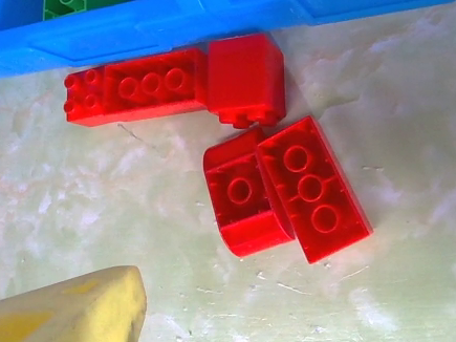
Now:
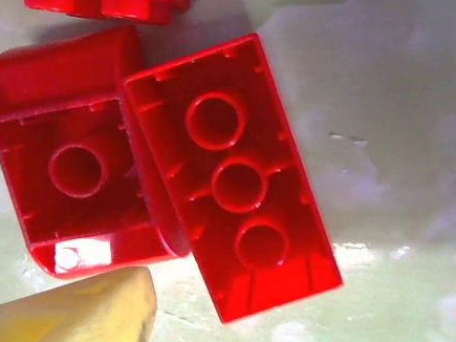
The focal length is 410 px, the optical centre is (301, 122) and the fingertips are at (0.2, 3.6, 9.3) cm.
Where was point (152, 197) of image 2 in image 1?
[271, 199]
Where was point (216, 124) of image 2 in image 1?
[297, 160]
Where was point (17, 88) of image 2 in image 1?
[216, 157]
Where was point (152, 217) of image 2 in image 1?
[272, 208]
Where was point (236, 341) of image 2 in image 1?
[327, 303]
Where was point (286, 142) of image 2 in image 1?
[329, 163]
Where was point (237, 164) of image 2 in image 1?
[308, 177]
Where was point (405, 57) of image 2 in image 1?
[394, 119]
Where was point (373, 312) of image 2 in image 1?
[409, 277]
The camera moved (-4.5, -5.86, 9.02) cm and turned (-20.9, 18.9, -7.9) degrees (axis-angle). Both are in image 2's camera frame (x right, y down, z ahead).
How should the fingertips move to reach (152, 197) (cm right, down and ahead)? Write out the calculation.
In image 1: (271, 199)
Lens distortion: small
With the camera's turn undone = (271, 199) rotated by (20.9, -18.9, 7.9) degrees = (124, 31)
Shift in y = 31 - 197 = -166 px
Pixels from centre = 31 - 122 = -91 px
Depth = (focal length × move down - pixels from centre × move ahead) / shift = (410 × (-5.86) - (-91) × 9.02) / (-166) = (-2402.6 - (-820.82)) / (-166) = -1581.78 / (-166) = 9.5 cm
Right of the camera = (x - centre x) × depth / focal length = (152 - 301) × 9.5 / 410 = -3.5 cm
Down from the camera = (y - centre y) × depth / focal length = (197 - 122) × 9.5 / 410 = 1.7 cm
Offset = (right, down, depth) - fingertips = (-3.5, 1.7, 9.5) - (0.2, 3.6, 9.3) = (-3.7, -1.9, 0.2) cm
Would the fingertips close on that exact spot? maybe
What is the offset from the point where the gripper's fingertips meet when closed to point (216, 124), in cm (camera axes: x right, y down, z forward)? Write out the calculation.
In image 1: (297, 160)
Lens distortion: small
With the camera's turn undone = (297, 160) rotated by (20.9, -18.9, 7.9) degrees = (158, -7)
Shift in y = -7 - 124 = -131 px
Pixels from centre = -7 - 122 = -129 px
Depth = (focal length × move down - pixels from centre × move ahead) / shift = (410 × (-5.86) - (-129) × 9.02) / (-131) = (-2402.6 - (-1163.58)) / (-131) = -1239.02 / (-131) = 9.5 cm
Right of the camera = (x - centre x) × depth / focal length = (216 - 301) × 9.5 / 410 = -2.0 cm
Down from the camera = (y - centre y) × depth / focal length = (124 - 122) × 9.5 / 410 = 0.0 cm
Offset = (right, down, depth) - fingertips = (-2.0, 0.0, 9.5) - (0.2, 3.6, 9.3) = (-2.2, -3.6, 0.2) cm
Would the fingertips close on that exact spot? no
